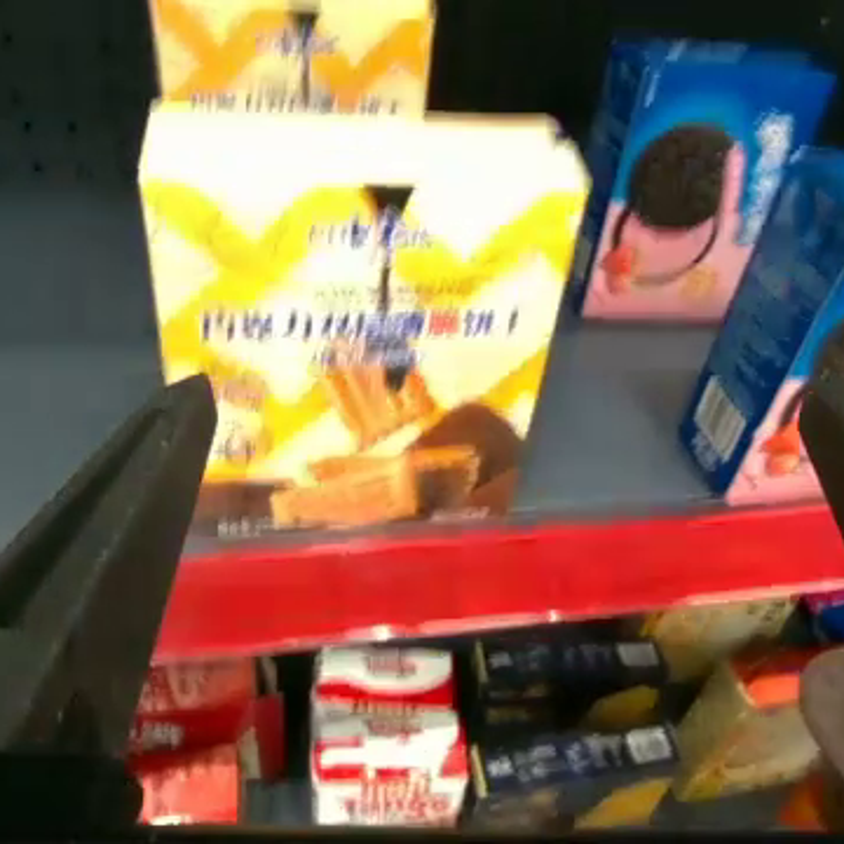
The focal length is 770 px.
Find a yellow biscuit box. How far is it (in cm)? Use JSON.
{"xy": [359, 235], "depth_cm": 20.6}
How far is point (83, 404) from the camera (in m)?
0.327
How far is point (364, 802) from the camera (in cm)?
51.1
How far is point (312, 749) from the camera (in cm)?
50.9
